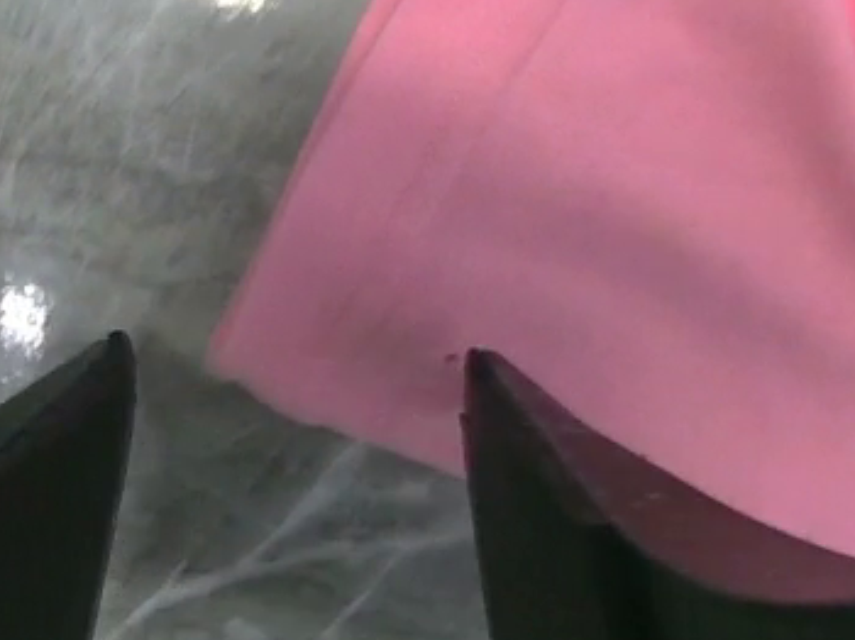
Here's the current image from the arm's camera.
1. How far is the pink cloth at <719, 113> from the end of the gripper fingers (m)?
That's about 0.084 m.
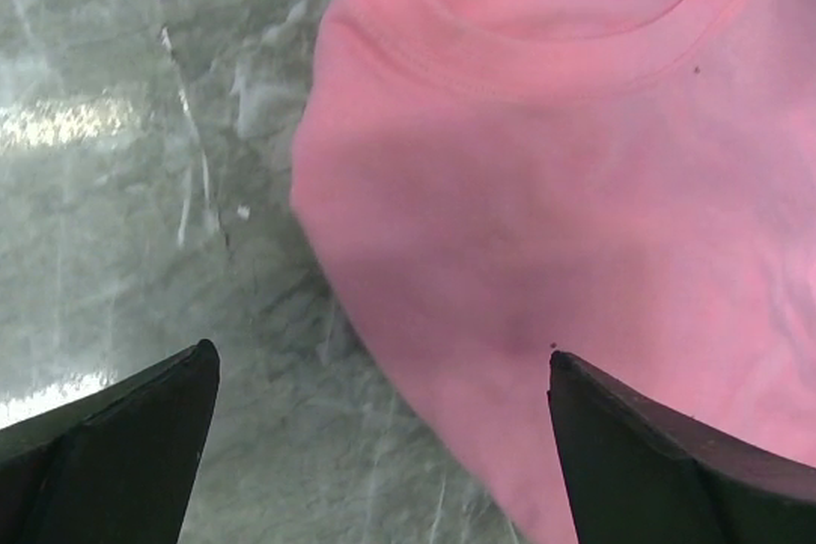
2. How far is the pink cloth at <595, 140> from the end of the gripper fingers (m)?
That's about 0.112 m.
